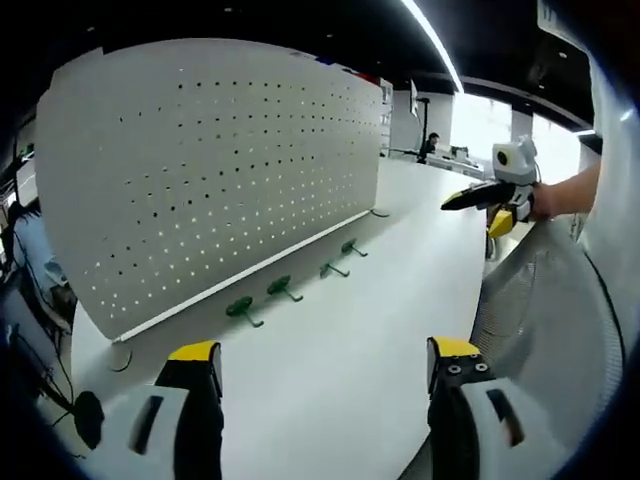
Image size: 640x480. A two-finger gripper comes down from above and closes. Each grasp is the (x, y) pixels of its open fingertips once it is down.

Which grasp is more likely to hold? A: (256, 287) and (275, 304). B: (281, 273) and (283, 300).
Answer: B

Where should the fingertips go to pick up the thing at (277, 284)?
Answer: [[267, 280], [287, 295]]

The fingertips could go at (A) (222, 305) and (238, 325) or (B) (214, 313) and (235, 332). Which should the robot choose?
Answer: A

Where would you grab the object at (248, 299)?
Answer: [[230, 300], [248, 321]]

